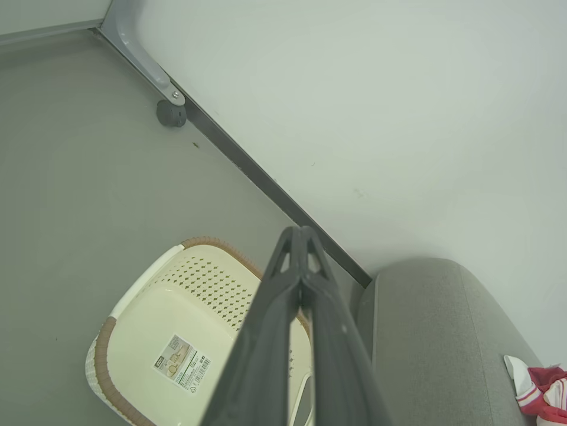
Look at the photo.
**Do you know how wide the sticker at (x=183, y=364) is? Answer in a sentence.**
I'd say 8.0 centimeters.

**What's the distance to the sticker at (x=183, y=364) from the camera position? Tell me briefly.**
Looks like 45.3 centimeters.

